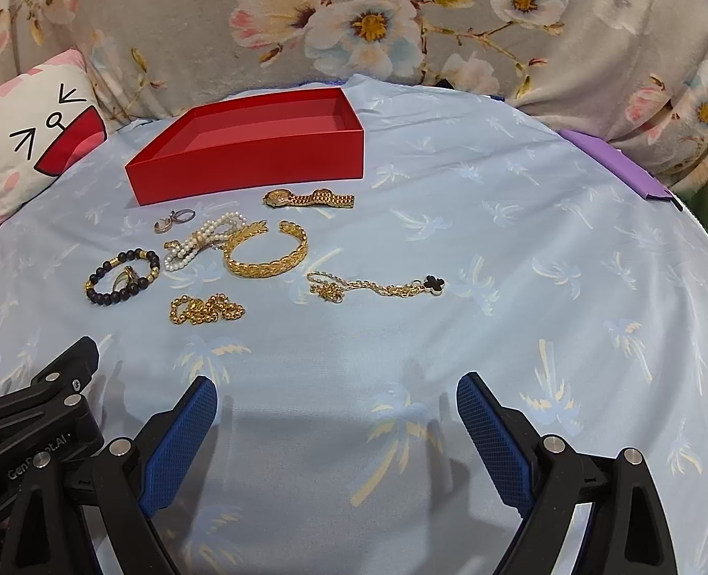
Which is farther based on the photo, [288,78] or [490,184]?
[288,78]

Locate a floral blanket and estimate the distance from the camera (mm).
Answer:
(388, 24), 442 mm

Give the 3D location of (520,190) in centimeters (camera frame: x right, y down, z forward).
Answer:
(17.8, -10.4, 29.7)

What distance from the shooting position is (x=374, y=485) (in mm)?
111

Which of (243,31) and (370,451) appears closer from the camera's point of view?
(370,451)

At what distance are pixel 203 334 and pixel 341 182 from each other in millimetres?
194

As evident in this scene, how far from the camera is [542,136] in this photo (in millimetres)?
453

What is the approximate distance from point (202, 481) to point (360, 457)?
7.0cm

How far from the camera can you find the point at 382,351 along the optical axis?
15.9 cm

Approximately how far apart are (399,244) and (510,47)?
22.47 inches

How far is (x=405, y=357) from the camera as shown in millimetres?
156

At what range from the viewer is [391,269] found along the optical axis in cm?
20.3

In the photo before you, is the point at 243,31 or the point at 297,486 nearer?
the point at 297,486

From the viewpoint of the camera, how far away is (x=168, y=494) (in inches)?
2.49

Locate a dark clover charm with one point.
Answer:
(434,285)

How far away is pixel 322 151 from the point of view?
273 mm

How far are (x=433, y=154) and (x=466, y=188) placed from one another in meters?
0.09

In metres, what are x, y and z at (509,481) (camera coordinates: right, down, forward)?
(0.043, 0.052, 0.068)

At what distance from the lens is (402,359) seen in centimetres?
15.6
